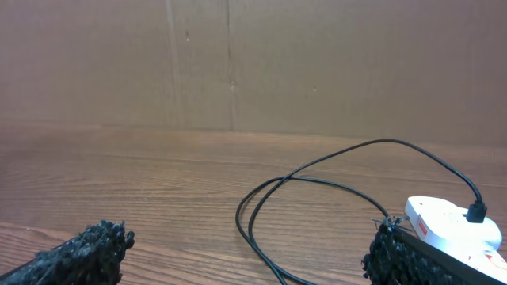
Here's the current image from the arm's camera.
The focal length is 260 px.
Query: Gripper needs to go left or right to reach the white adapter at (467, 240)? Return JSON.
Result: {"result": "right"}
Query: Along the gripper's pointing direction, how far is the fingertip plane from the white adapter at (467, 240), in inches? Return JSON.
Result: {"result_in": 4.8}
